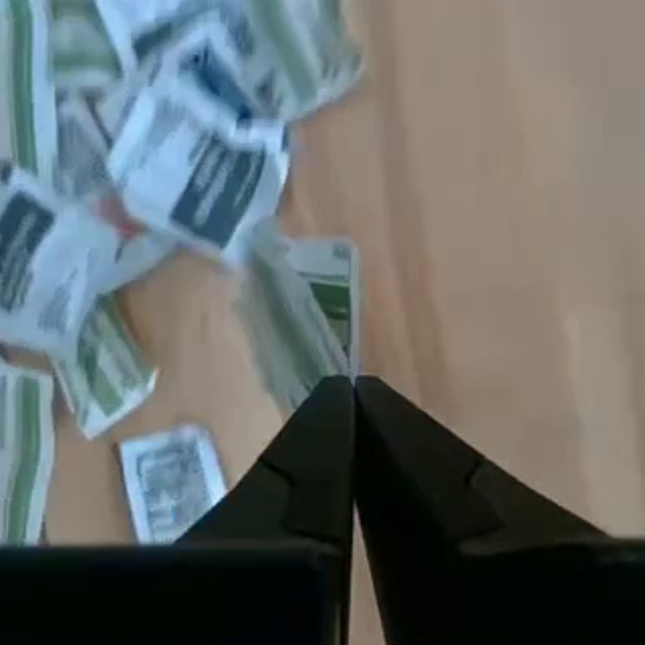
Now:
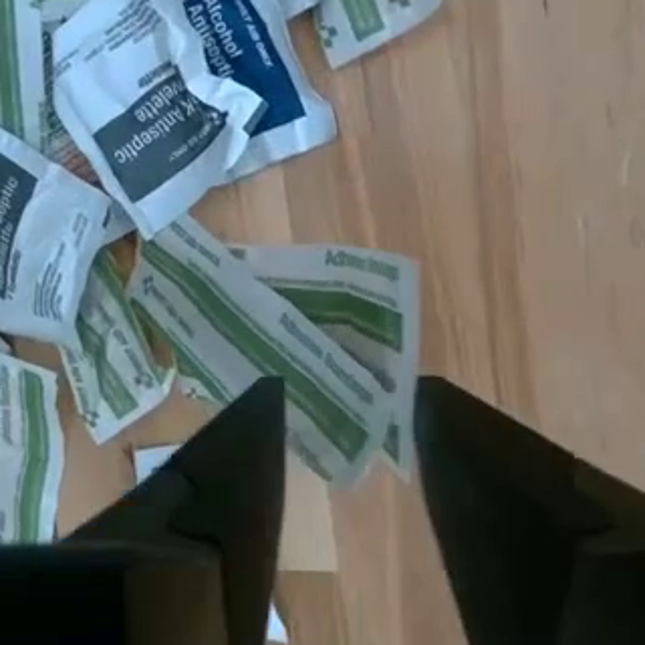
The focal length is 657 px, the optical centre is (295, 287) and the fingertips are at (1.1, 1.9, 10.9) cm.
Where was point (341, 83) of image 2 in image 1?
[293, 138]
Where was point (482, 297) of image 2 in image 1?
[403, 296]
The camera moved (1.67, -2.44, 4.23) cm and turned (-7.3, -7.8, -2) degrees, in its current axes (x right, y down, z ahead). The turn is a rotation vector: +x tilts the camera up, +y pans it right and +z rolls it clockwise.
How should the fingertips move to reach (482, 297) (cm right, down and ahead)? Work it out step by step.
Same point in image 1: (403, 296)
Lens distortion: small
Corrected for the turn = (403, 296) rotated by (7.3, 7.8, 2) degrees = (500, 216)
Parallax in y = 216 − 297 = -81 px
Pixels from centre = 216 − 287 = -71 px
Depth = (focal length × move down − pixels from centre × move ahead) / parallax = (657 × (-2.44) − (-71) × 4.23) / (-81) = (-1603.08 − (-300.33)) / (-81) = -1302.75 / (-81) = 16.1 cm
Right of the camera = (x − centre x) × depth / focal length = (482 − 295) × 16.1 / 657 = 4.6 cm
Down from the camera = (y − centre y) × depth / focal length = (297 − 287) × 16.1 / 657 = 0.2 cm
From the fingertips = (right, down, depth) − fingertips = (4.6, 0.2, 16.1) − (1.1, 1.9, 10.9) = (3.5, -1.7, 5.2) cm
Would closing now pinch that exact spot? no
